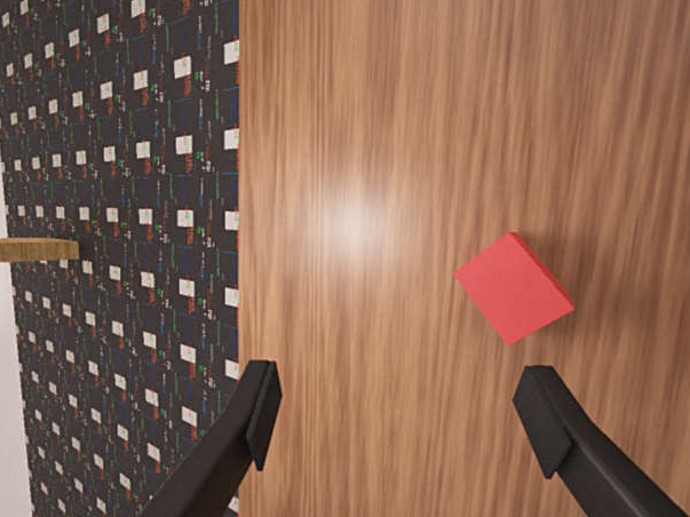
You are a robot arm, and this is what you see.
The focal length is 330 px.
How far from the camera would you say the block at 514,288 is, in m? Roughly is fine. Answer in a sentence.
The distance from the camera to the block at 514,288 is 0.23 metres.
From this vantage point, how far off is the point at 157,0, in m? Roughly is fine. Answer in a sentence.
The camera sees the point at 157,0 at a depth of 1.89 metres.
Okay, how far behind the point at 674,102 does the point at 219,224 sit, in m? Roughly is fine. Answer in a sentence.
The camera's distance to the point at 219,224 is greater than its distance to the point at 674,102 by 1.53 metres.
nearer the camera? the point at 301,477 or the point at 228,375
Answer in a sentence.
In this photo, of the point at 301,477 and the point at 228,375, the one closer to the camera is the point at 301,477.
i need the depth for the point at 441,389
I need it in m. Roughly is fine. Answer in a sentence.
From the viewpoint of this photo, the point at 441,389 is 0.33 metres away.
depth of the point at 521,440
I need it in m. Roughly is fine. Answer in a sentence.
The distance between the lens and the point at 521,440 is 0.29 metres.
Quick check: how far is the block at 514,288 from the point at 521,440, in m? Roughly is fine. Answer in a sentence.
Going straight from the block at 514,288 to the point at 521,440 covers 0.16 metres.
